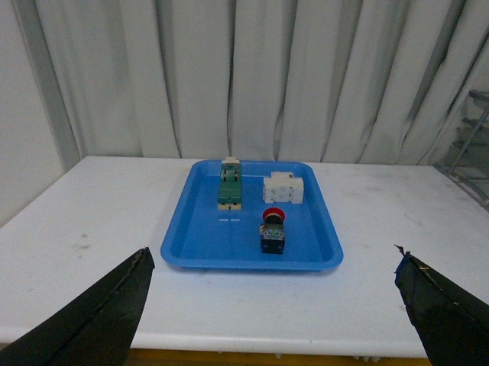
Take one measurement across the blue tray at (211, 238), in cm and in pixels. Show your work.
True size ~ 25.8 cm
Opposite edges: (174, 214), (329, 217)
Size in the image = sqrt((329 - 174)**2 + (217 - 214)**2) = 155 px
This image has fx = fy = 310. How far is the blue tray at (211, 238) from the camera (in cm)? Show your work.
Distance = focal length * true size / size in the image = 310 * 25.8 / 155 = 51.6 cm
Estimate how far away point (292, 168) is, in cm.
67.6
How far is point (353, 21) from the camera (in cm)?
57.7
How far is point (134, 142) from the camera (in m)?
0.745
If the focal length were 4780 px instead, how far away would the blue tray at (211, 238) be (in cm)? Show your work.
Distance = focal length * true size / size in the image = 4780 * 25.8 / 155 = 795.6 cm
